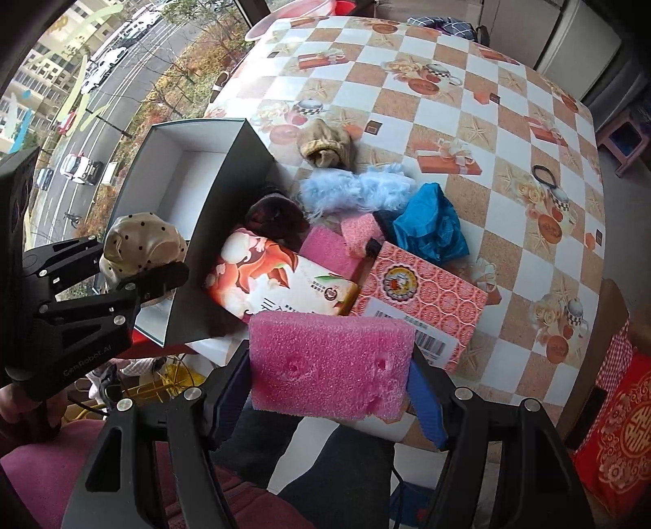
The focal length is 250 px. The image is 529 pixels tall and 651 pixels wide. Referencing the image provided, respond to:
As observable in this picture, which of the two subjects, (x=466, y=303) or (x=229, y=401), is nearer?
(x=229, y=401)

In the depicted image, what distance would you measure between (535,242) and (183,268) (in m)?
0.403

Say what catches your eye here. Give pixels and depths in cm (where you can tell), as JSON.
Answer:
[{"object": "orange pack", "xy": [277, 285], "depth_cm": 24.8}, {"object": "pink foam block", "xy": [330, 362], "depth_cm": 9.7}, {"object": "bench", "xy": [468, 106], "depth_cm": 28.5}, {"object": "black hair tie", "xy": [545, 173]}]

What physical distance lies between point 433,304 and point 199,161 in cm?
41.8

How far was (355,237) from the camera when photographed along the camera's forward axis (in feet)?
0.833

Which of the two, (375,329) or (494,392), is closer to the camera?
(375,329)

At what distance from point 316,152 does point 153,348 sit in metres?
0.596

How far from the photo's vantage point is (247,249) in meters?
0.259

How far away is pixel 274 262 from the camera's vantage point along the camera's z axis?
25.1 centimetres

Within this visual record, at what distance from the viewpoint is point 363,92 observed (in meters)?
0.318

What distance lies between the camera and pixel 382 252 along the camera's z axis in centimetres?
14.9

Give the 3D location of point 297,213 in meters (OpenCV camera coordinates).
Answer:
(-0.037, -0.077, 0.290)

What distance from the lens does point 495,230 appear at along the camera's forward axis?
0.889ft

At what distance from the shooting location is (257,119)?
0.348 meters

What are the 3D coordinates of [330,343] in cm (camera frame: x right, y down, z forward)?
(0.1, 2.6, 9.7)

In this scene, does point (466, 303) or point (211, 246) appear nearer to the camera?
point (466, 303)

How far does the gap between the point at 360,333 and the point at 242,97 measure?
18.76 inches

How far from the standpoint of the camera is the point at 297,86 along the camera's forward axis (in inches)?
13.40
